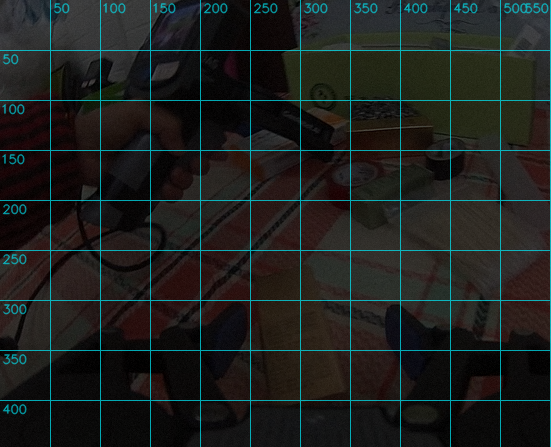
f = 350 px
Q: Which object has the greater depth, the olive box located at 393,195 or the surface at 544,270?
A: the olive box located at 393,195
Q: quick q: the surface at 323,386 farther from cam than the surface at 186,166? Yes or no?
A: no
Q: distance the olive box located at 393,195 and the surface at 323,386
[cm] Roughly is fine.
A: 15 cm
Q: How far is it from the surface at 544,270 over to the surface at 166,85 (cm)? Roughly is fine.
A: 26 cm
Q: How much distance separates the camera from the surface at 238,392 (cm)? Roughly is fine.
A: 16 cm
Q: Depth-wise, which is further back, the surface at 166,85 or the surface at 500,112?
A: the surface at 500,112
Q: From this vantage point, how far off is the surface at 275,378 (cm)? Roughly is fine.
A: 13 cm
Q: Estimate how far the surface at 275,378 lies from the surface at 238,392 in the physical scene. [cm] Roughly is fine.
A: 4 cm
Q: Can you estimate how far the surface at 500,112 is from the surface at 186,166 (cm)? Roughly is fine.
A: 28 cm
